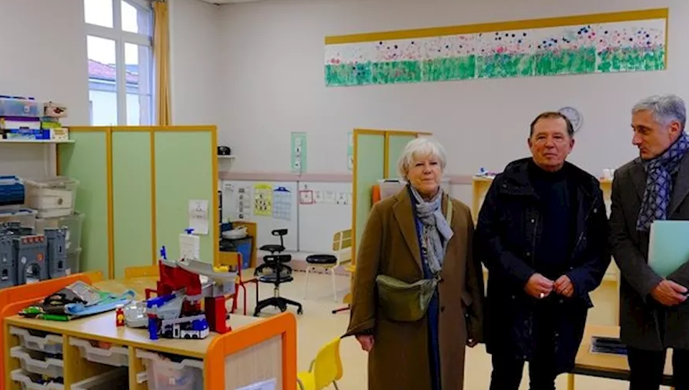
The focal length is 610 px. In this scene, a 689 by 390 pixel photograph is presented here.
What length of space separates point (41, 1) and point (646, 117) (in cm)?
564

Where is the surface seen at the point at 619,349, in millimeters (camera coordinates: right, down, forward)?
(1366, 768, 2972)

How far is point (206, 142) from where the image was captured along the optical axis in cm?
442

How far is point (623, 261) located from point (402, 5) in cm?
523

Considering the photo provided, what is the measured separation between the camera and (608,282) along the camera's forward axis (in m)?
5.00

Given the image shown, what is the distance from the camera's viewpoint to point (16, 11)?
5652mm

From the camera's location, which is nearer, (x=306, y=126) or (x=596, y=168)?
(x=596, y=168)

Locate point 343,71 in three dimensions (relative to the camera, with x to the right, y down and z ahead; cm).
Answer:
(0, -149, 727)

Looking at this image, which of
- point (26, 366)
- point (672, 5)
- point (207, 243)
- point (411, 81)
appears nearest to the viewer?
point (26, 366)

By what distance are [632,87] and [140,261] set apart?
15.6 ft

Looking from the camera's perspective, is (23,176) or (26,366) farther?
(23,176)

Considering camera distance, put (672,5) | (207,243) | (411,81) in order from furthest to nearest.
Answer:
(411,81) > (672,5) > (207,243)

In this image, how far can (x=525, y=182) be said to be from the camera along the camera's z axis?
7.62ft

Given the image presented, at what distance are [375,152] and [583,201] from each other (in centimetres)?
365

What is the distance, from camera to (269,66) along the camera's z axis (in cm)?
779

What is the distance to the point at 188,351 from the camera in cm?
212

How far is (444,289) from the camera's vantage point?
2386 mm

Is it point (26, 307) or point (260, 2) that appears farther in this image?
point (260, 2)

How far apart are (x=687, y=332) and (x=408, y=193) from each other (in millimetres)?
1127

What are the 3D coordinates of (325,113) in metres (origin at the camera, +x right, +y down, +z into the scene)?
(-0.22, -1.00, 7.47)

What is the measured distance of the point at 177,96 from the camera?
7.46 metres

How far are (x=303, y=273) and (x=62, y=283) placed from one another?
4.73m

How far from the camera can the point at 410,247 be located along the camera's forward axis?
2362 millimetres
